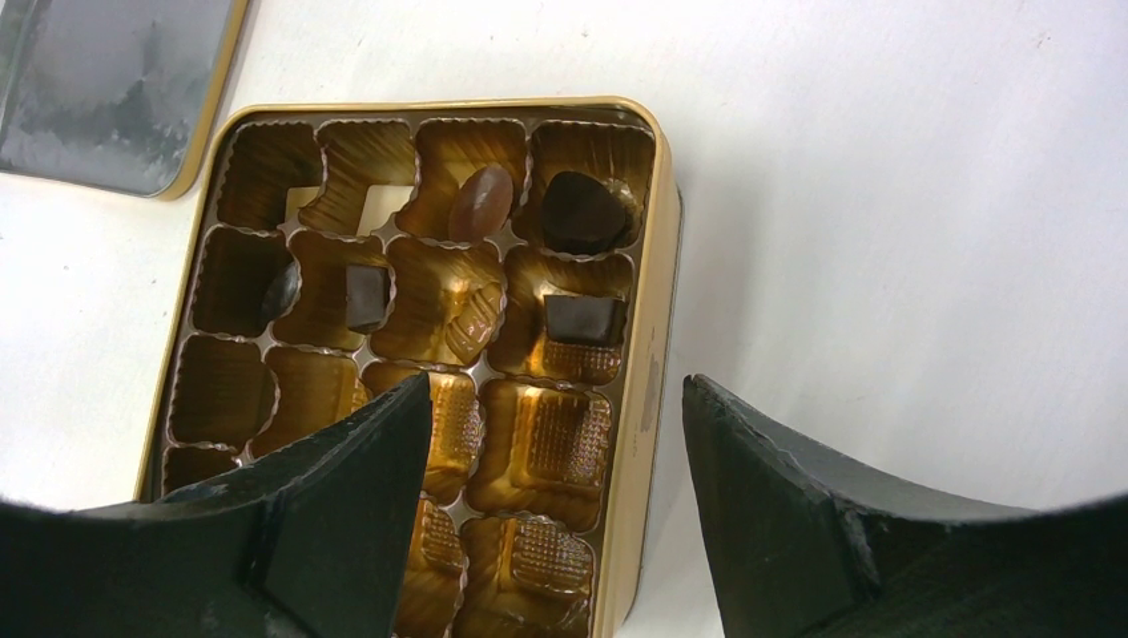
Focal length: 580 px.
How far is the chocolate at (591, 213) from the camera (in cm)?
20.5
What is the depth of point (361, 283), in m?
0.22
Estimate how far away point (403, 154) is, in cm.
21.9
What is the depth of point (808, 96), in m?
0.21
